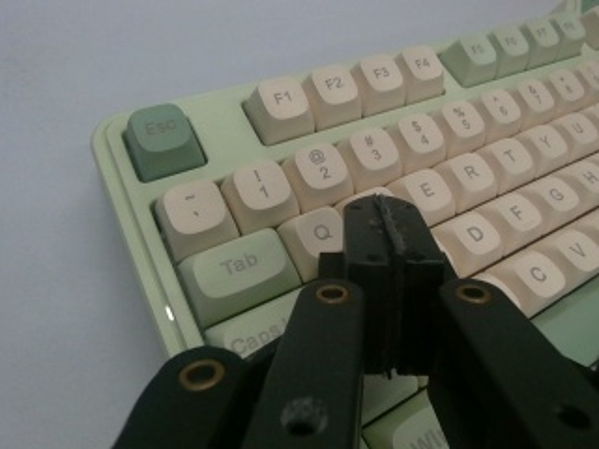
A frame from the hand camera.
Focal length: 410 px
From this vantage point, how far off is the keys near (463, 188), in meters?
0.123 meters

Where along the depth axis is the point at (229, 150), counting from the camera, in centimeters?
12.6 centimeters

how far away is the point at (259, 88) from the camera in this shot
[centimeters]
12.6 centimeters

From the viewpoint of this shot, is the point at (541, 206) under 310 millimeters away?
yes

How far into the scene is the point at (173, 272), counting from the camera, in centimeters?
10.6 centimeters

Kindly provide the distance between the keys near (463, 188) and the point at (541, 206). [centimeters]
2.7 centimeters

